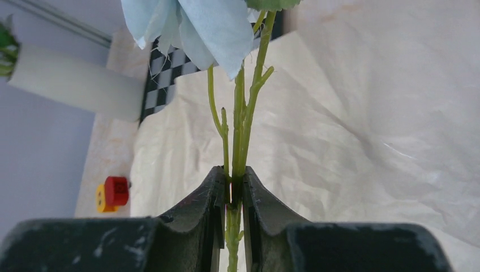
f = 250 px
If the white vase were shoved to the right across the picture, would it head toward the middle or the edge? the middle
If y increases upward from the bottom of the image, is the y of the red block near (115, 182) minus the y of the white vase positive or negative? negative
